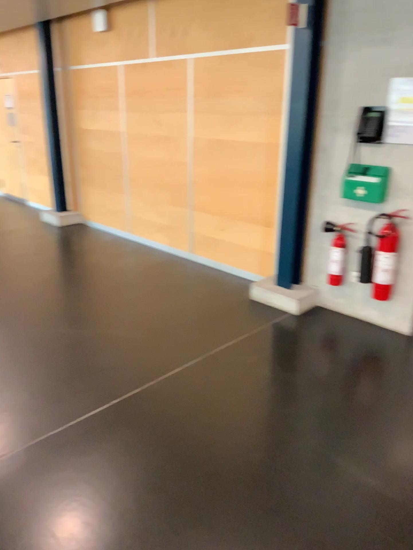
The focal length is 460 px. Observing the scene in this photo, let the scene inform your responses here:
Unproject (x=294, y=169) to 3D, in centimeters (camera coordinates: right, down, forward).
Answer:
(70, -83, 359)

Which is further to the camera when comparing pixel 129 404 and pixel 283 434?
pixel 129 404

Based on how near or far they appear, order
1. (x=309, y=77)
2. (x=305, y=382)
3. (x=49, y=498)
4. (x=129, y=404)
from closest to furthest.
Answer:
(x=49, y=498) → (x=129, y=404) → (x=305, y=382) → (x=309, y=77)

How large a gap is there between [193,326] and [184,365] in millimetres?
561

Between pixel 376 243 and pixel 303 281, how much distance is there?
799mm

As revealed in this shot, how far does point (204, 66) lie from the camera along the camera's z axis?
4.23 meters

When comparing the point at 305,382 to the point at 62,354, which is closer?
the point at 305,382

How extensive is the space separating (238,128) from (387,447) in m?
2.99

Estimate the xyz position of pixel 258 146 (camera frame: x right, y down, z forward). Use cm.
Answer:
(47, -116, 409)

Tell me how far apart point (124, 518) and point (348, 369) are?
171 centimetres

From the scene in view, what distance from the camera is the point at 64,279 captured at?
4.43m

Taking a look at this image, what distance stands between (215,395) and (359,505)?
988 mm

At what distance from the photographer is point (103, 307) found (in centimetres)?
386

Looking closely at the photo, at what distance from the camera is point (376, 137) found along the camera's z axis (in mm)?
3232

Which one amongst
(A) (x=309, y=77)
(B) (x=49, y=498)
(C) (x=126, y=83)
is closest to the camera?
(B) (x=49, y=498)

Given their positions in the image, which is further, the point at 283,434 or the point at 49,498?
the point at 283,434

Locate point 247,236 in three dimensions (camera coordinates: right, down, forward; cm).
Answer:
(40, -38, 443)

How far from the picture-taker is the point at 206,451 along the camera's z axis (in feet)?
7.39

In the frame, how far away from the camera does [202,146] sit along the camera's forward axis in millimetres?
4557

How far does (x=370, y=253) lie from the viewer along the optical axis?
3507mm

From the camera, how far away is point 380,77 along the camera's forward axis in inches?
123

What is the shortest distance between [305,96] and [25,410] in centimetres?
288

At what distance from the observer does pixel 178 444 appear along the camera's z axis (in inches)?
90.3
